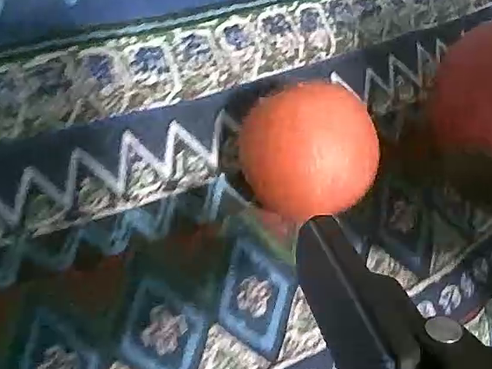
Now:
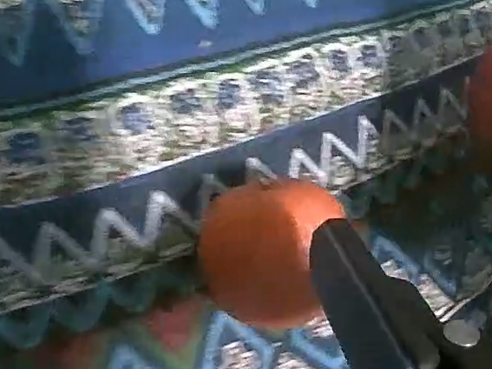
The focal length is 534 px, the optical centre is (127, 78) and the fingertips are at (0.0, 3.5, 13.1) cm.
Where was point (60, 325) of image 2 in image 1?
[89, 244]
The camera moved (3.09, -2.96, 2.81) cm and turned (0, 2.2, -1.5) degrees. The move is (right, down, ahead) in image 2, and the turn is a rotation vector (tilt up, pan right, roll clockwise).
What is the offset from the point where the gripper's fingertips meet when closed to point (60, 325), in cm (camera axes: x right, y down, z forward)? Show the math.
In image 1: (89, 244)
Lens distortion: too large to triangulate
Estimated depth ≈ 14.7 cm
Right of the camera ≈ -2.0 cm
Down from the camera ≈ 7.4 cm
From the fingertips = (right, down, depth) - fingertips = (-2.0, 7.4, 14.7) - (0.0, 3.5, 13.1) = (-2.0, 3.9, 1.6) cm
Would the fingertips close on that exact spot? no
